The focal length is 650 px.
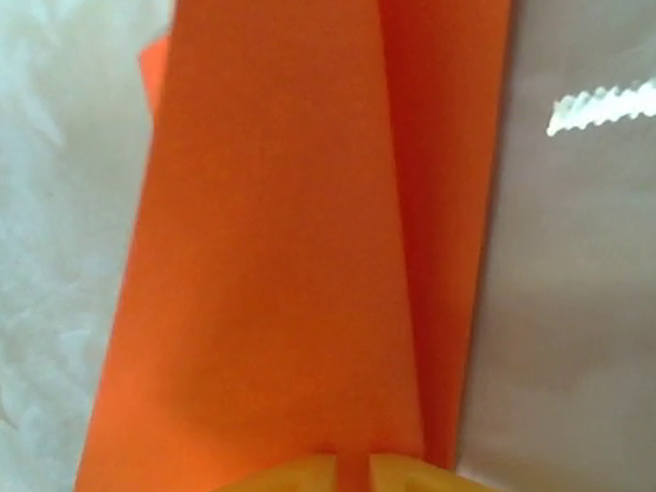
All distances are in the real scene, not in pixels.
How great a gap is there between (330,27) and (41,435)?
197 millimetres

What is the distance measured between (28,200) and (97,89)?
0.053 m

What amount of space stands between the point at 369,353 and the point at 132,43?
0.075 meters

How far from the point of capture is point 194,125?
7.4 centimetres

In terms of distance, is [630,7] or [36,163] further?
[36,163]

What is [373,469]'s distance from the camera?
0.083 m

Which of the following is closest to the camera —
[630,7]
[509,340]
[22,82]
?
[630,7]

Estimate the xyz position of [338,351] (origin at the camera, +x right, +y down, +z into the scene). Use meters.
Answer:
(0.001, 0.013, 0.080)

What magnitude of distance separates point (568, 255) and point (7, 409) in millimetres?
223

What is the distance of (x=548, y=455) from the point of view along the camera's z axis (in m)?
0.084

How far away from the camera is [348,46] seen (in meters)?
0.068

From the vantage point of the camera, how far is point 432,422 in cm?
8.6

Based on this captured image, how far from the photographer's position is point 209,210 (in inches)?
3.08

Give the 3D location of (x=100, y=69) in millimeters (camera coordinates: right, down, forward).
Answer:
(-45, -35, 128)

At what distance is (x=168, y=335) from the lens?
0.287ft

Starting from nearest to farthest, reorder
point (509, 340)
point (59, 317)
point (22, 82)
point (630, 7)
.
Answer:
point (630, 7) → point (509, 340) → point (22, 82) → point (59, 317)

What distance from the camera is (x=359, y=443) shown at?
8.5 centimetres

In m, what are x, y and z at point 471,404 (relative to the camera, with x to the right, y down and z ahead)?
(0.020, 0.022, 0.090)

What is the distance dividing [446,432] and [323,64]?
51mm

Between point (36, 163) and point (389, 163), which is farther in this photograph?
point (36, 163)

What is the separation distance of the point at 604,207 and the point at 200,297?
0.163 feet

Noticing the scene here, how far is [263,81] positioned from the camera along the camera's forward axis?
2.79 inches

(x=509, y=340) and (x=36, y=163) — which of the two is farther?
(x=36, y=163)
